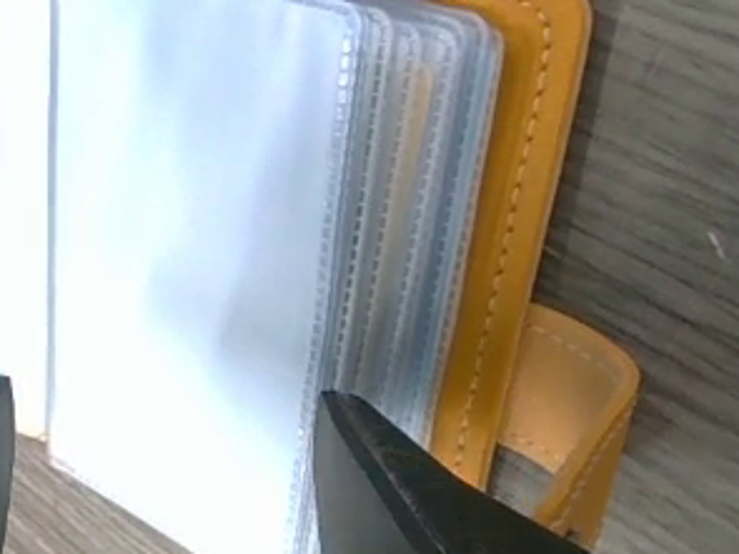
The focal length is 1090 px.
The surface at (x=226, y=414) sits 6.4 in from the camera.
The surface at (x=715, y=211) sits 5.2 in from the camera.
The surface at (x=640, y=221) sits 5.4 in from the camera.
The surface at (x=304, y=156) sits 5.6 in from the camera.
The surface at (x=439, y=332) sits 5.9 in from the camera.
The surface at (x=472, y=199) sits 5.6 in from the camera.
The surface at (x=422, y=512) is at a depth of 3.9 in.
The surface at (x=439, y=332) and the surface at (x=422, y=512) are 2.0 in apart.
